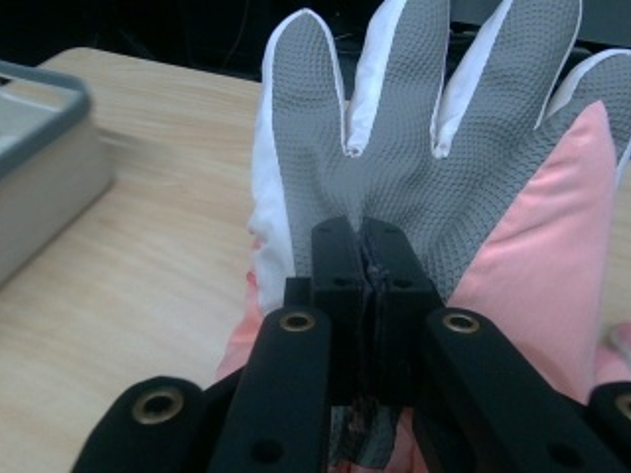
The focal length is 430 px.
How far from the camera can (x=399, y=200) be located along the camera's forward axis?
14.5 cm

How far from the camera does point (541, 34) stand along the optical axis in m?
0.145

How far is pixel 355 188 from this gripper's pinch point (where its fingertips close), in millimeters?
42

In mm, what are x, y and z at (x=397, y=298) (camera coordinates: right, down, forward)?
(15, 11, 79)

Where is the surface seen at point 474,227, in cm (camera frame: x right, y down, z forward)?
(4.5, -0.3, 12.3)

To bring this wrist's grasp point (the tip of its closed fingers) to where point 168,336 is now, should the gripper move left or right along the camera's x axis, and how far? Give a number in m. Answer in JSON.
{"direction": "left", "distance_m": 0.106}

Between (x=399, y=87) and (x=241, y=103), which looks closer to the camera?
(x=399, y=87)

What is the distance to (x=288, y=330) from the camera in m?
0.070

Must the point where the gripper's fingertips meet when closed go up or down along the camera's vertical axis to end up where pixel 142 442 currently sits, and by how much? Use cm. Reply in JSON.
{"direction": "down", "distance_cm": 1.8}

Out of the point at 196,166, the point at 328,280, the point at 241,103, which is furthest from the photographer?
the point at 241,103

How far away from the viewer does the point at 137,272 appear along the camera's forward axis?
320 mm

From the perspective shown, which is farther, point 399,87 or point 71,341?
point 71,341

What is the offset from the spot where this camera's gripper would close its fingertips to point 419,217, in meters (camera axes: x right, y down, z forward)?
(0.026, -0.013, 0.029)

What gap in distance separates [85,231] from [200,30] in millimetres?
1244

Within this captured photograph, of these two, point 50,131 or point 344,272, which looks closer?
point 344,272

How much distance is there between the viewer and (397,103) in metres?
0.162

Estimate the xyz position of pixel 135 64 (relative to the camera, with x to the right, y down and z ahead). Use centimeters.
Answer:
(-23.1, -22.1, 54.3)

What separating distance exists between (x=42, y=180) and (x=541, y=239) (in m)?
0.329

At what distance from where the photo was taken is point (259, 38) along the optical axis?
143.3 cm

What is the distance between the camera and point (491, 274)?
0.112m

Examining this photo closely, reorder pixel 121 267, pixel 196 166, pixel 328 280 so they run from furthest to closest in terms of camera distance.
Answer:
1. pixel 196 166
2. pixel 121 267
3. pixel 328 280

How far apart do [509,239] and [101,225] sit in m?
0.330

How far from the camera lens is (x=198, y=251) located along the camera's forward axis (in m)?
0.332

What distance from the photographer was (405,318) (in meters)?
0.080

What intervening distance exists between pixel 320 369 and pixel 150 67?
56.6 centimetres

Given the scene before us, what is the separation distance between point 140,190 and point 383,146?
289mm

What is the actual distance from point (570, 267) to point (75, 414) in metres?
0.268
